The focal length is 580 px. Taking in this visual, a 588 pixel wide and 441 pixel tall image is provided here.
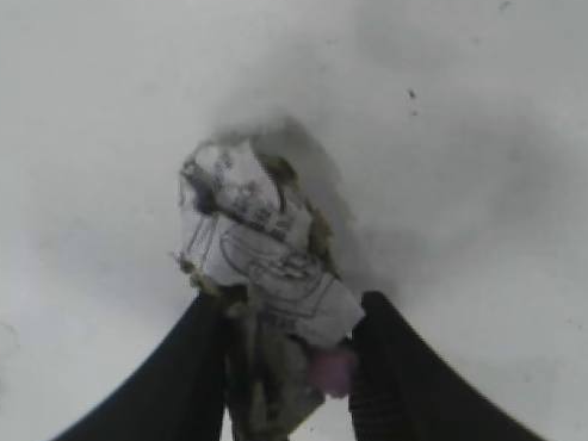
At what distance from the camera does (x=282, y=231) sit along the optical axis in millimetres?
101

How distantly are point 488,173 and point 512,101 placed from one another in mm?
14

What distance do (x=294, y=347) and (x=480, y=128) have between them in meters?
0.052

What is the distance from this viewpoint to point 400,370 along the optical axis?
3.47 inches

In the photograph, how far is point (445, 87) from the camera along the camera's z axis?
0.104 meters

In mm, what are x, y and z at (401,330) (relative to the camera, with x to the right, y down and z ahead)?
(18, 19, 100)

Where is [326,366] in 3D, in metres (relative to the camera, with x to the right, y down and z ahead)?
(0.006, 0.026, 0.105)

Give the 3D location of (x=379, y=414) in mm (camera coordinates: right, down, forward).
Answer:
(13, 30, 94)

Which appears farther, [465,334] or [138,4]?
[465,334]

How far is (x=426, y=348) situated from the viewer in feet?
0.311

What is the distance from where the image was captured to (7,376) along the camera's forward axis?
5.82 inches

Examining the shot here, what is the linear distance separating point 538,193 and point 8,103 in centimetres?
10.4

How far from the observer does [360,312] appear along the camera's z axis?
105 mm

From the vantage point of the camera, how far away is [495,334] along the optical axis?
12.6cm

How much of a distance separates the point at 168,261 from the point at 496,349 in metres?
0.073

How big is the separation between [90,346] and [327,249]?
64 millimetres

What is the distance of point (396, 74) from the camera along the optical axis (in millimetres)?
104

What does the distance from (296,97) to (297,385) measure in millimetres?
52

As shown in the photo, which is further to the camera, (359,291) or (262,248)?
(359,291)

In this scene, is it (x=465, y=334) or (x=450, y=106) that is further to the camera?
(x=465, y=334)

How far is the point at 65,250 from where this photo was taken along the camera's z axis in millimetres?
130
